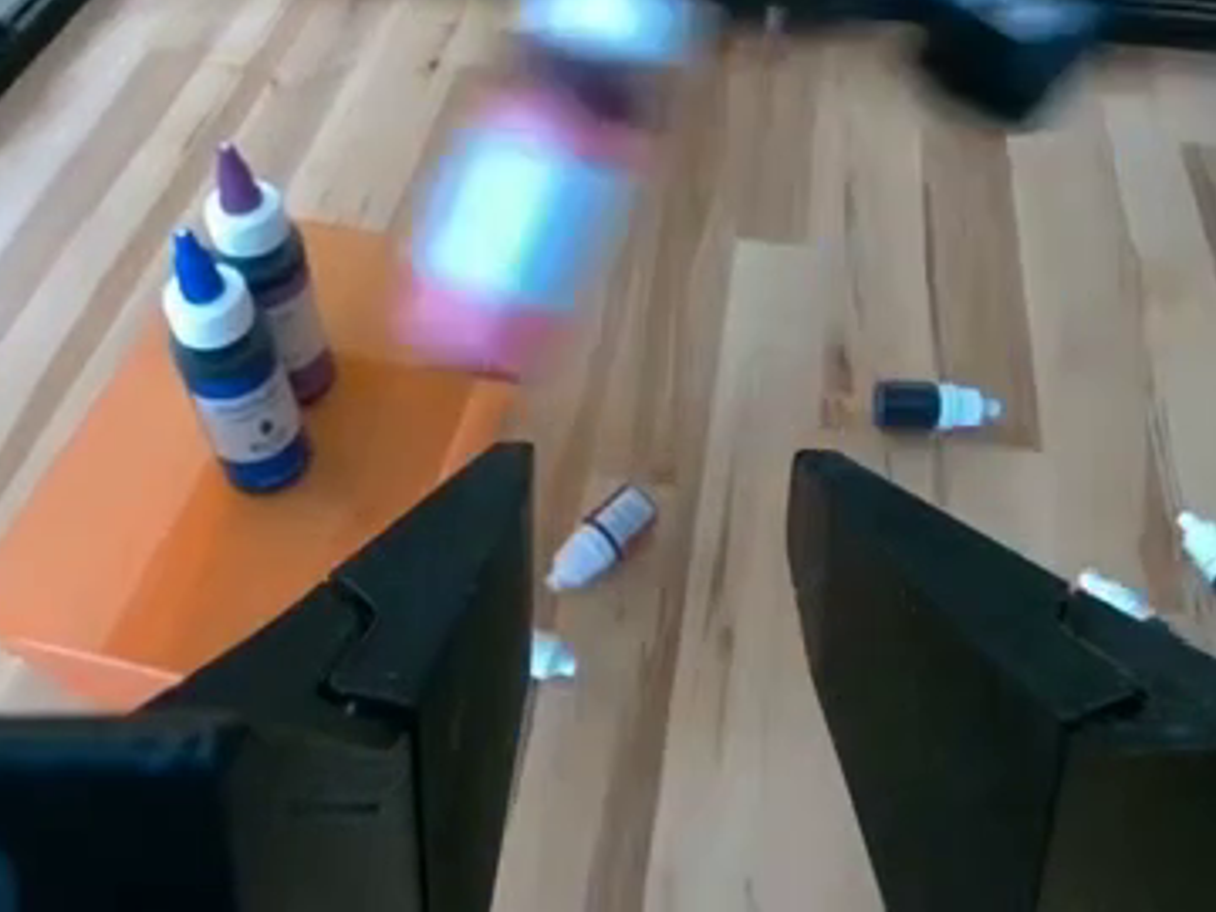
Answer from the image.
Input: Does the orange tray near (150, 562) have to move left or right to be centred horizontally in the picture?
Output: Right.
Input: what's the camera-frame offset from the orange tray near (150, 562) to the purple-capped bottle near (248, 221) (left/right, up/down, forward/back)?
Output: Right by 4.1 cm / up by 12.5 cm / back by 1.4 cm.
Input: Is the width of the blue-capped bottle near (241, 390) larger than 2 cm? True or false?
Output: True.
Input: Is the purple-capped bottle near (248, 221) down or up from the blue-capped bottle near (241, 390) as it appears in the image?
Output: Up.
